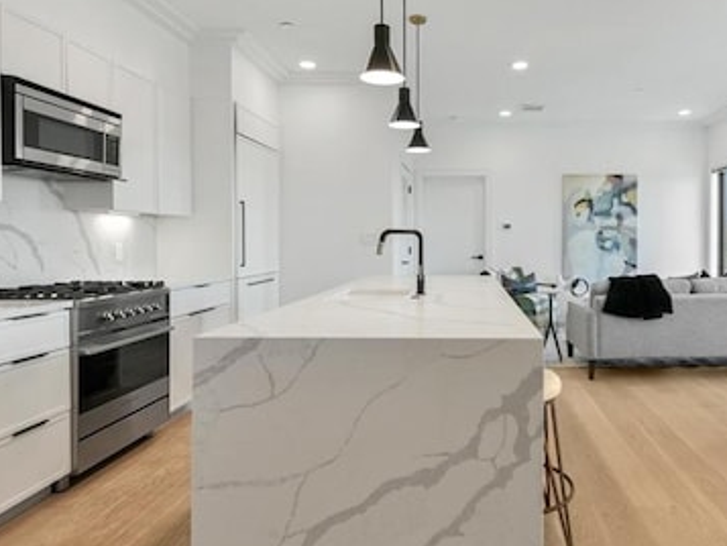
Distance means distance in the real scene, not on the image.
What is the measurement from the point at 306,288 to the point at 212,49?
2216 mm

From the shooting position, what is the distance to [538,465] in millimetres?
1520

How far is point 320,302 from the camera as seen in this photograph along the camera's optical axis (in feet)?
7.95

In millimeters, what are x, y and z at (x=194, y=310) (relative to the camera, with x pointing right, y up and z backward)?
(-1047, -236, -3915)

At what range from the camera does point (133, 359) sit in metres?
3.24

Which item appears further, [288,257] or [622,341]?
[288,257]

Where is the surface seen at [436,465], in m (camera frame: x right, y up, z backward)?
(0.22, -0.54, -1.59)

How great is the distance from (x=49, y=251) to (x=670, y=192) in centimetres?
725

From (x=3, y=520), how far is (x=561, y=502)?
2.25 metres

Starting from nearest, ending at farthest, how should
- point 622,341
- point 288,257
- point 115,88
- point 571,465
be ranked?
point 571,465
point 115,88
point 622,341
point 288,257

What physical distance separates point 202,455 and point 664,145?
7694mm

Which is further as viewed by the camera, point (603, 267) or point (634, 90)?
point (603, 267)

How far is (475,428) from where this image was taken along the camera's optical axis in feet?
5.11

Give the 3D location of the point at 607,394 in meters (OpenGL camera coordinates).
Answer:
(1.82, -0.90, -3.93)

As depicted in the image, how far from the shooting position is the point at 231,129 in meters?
4.50

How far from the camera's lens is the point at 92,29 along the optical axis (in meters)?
3.56

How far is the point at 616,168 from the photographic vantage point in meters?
7.40

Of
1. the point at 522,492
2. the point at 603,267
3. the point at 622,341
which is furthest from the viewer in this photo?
the point at 603,267

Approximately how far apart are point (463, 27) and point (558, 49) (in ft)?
3.29

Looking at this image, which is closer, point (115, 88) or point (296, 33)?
point (115, 88)

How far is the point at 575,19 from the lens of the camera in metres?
3.79

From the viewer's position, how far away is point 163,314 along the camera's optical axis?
350cm

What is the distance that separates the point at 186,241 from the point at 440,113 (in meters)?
3.85
